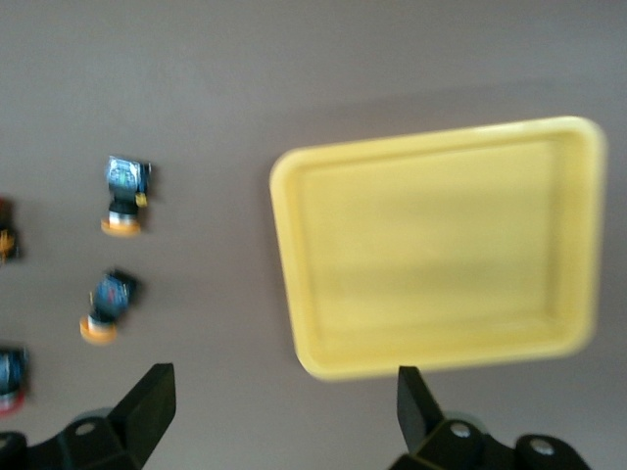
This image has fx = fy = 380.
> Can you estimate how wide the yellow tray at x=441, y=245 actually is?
0.360 m
